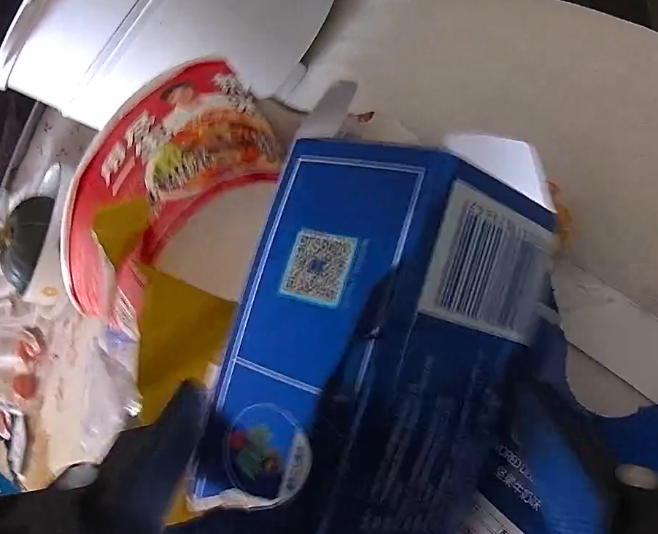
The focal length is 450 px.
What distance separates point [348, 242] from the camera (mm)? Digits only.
97
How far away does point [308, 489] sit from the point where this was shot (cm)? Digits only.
8.7
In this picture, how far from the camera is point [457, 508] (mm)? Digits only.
100
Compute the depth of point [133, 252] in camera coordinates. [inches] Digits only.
5.7
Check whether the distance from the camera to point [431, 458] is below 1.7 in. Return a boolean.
False
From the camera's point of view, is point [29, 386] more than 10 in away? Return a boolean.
True
